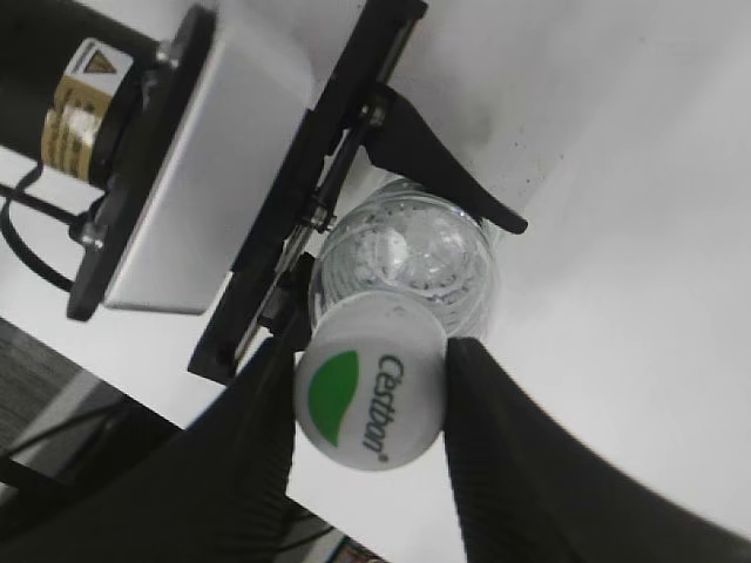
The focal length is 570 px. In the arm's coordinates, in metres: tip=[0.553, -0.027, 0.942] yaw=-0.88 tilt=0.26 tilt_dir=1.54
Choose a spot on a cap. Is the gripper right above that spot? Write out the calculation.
Cap: at (370, 398)
Going straight down, the gripper lands at: (372, 380)
Offset right in the image ≈ 0.002 m
Offset up in the image ≈ 0.002 m
Image right, in the arm's axes = (cos(yaw), sin(yaw)) = (cos(-0.88), sin(-0.88)) = (0.637, -0.771)
Image up, in the arm's axes = (-sin(yaw), cos(yaw)) = (0.771, 0.637)
Move = offset right × image right + offset up × image up = 0.002 × (0.637, -0.771) + 0.002 × (0.771, 0.637) = (0.003, 0.000) m
Target = tip + move = (0.553, -0.027) + (0.003, 0.000) = (0.556, -0.027) m
Distance to move = √(0.003² + 0.000²) = 0.003 m
Lined up (within 0.02 m)? 0.003 < 0.02, so yes
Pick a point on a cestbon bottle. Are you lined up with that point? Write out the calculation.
Cestbon bottle: at (405, 264)
Going straight down, the gripper lands at: (372, 380)
Offset right in the image ≈ 0.000 m
Offset up in the image ≈ 0.009 m
Image right, in the arm's axes = (cos(yaw), sin(yaw)) = (cos(-0.88), sin(-0.88)) = (0.637, -0.771)
Image up, in the arm's axes = (-sin(yaw), cos(yaw)) = (0.771, 0.637)
Move = offset right × image right + offset up × image up = 0.000 × (0.637, -0.771) + 0.009 × (0.771, 0.637) = (0.007, 0.006) m
Target = tip + move = (0.553, -0.027) + (0.007, 0.006) = (0.560, -0.021) m
Distance to move = √(0.007² + 0.006²) = 0.009 m
Lined up (within 0.02 m)? 0.009 < 0.02, so yes
